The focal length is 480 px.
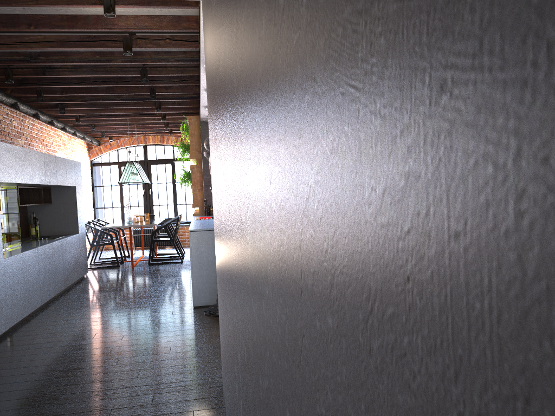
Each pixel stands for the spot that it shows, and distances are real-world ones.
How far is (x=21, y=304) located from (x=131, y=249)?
340cm

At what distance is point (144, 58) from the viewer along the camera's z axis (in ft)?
16.4

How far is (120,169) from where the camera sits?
37.5 ft

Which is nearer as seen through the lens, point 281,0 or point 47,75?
point 281,0

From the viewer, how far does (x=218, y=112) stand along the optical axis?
1.58 m

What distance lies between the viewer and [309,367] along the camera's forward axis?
365mm

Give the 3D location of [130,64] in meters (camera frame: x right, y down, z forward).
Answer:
(-1.65, -1.65, 5.41)

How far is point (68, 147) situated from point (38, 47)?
5643 millimetres

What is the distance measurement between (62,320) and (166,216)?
143ft

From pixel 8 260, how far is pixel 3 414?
215cm

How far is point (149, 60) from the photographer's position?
197 inches

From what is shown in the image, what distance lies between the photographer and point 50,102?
680cm

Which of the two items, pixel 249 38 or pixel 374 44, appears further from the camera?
pixel 249 38

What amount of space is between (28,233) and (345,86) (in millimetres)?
7838

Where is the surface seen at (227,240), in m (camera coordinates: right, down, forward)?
(-0.15, 0.09, 1.48)

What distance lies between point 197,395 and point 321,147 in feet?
9.59

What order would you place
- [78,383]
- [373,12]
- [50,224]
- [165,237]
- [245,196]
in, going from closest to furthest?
[373,12], [245,196], [78,383], [50,224], [165,237]

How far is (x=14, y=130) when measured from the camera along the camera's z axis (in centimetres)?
680

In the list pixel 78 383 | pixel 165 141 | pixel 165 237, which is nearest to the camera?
pixel 78 383

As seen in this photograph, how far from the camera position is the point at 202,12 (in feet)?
9.28

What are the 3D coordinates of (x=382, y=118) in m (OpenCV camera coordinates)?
(0.04, -0.04, 0.19)

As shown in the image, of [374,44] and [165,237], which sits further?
[165,237]

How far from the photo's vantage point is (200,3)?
3.27m
